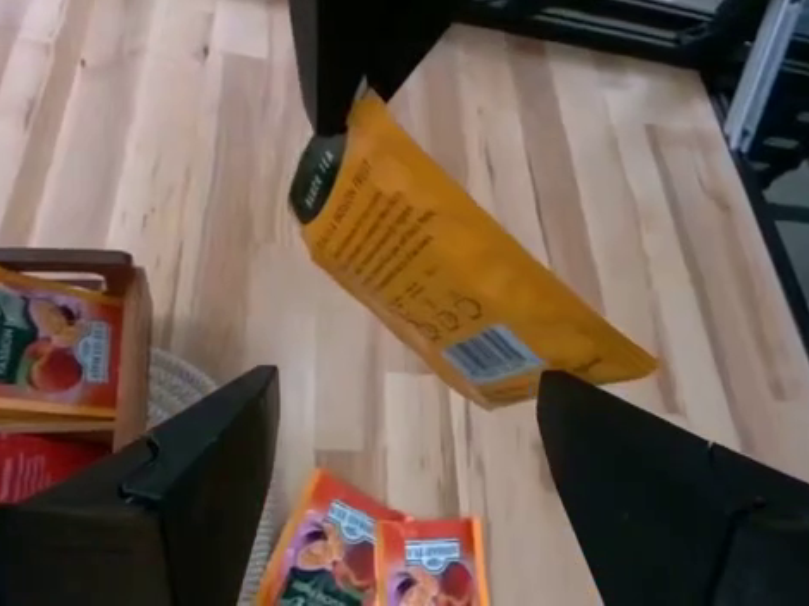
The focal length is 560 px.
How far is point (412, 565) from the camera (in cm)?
30.8
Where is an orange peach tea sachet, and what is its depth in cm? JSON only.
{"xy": [319, 574], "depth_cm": 29.5}
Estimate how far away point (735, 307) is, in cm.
45.5
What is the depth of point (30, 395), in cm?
25.0
